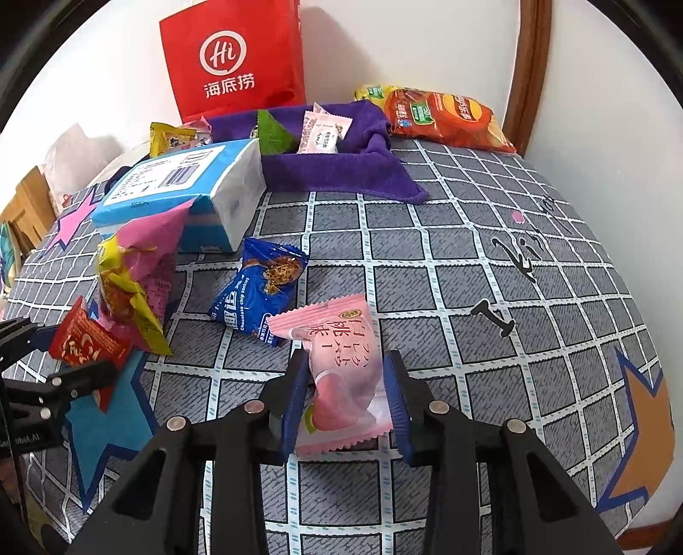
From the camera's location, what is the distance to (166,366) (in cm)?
12.4

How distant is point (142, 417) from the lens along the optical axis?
103mm

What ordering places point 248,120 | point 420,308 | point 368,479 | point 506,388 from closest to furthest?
point 368,479, point 506,388, point 420,308, point 248,120

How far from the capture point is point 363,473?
0.099 m

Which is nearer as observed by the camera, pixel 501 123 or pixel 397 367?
pixel 397 367

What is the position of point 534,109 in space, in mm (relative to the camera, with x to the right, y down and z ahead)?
(414, -400, 364)

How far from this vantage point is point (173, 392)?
115mm

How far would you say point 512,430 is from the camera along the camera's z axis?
0.059m

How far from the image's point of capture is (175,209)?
127mm

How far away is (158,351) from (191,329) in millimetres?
27

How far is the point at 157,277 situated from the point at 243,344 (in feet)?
0.235

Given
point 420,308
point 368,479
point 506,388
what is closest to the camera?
point 368,479

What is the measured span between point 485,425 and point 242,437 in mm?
74

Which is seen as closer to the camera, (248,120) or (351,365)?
(351,365)

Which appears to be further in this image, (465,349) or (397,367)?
(465,349)

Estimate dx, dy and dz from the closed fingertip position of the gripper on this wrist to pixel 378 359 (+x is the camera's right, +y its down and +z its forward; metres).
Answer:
(0.013, -0.006, -0.013)

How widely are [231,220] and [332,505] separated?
18.2 centimetres

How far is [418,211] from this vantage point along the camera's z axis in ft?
0.692

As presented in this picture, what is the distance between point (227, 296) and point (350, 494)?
0.405 ft

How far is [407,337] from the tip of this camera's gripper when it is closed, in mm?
35

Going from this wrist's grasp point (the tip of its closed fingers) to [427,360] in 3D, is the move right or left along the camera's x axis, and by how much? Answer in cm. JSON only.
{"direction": "right", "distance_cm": 4.1}

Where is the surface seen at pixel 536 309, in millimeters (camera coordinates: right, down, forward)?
(131, 13, 148)

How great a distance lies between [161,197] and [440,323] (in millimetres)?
202

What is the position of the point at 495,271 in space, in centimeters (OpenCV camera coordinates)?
(10.8, -1.4, 16.9)

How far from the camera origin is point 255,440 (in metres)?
0.063

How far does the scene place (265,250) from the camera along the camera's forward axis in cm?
15.7

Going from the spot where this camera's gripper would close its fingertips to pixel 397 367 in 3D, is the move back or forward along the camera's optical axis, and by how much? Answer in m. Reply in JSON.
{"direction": "back", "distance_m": 0.028}
